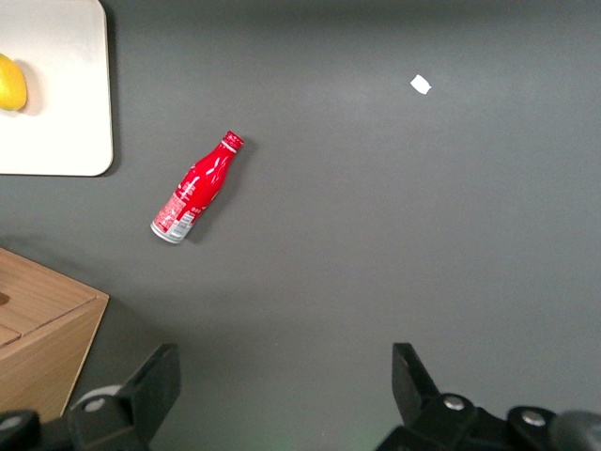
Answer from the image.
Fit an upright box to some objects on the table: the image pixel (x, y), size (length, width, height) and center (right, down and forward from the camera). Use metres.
- red bottle: [204, 180]; [0.180, 0.049, 0.054]; [-0.145, -0.057, 0.539] m

